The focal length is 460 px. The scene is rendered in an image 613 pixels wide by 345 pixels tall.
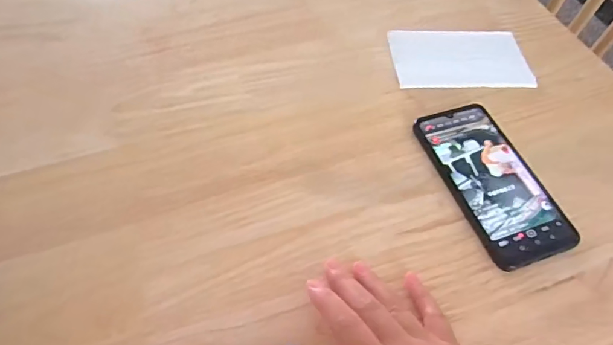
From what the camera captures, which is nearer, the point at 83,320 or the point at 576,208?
the point at 83,320

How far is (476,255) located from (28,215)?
13.58 inches

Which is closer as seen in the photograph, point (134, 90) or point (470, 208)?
point (470, 208)

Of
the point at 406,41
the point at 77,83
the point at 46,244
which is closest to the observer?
the point at 46,244

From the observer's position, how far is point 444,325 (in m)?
0.310

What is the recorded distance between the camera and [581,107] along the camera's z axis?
1.473 ft

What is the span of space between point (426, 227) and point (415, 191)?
0.111 feet

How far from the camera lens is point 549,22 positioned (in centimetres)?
52.9

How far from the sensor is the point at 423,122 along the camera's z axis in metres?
0.417

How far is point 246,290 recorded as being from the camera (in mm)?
336

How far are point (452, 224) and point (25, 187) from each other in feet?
1.119

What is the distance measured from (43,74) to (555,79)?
1.651 feet

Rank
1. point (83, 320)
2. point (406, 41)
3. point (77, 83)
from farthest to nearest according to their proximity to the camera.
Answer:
point (406, 41) → point (77, 83) → point (83, 320)

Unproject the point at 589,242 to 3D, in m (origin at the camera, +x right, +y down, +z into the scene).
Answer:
(0.225, 0.056, 0.362)

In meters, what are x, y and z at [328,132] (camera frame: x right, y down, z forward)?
(0.020, -0.037, 0.426)

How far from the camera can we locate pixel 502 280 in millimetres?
343

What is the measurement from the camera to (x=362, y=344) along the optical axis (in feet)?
0.901

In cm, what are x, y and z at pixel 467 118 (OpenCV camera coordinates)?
(14.9, -4.9, 42.3)

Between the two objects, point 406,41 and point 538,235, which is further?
point 406,41

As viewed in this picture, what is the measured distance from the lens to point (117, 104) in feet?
1.399

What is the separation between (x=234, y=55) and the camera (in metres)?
0.481

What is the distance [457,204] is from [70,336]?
0.976ft

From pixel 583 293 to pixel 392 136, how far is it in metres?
0.194
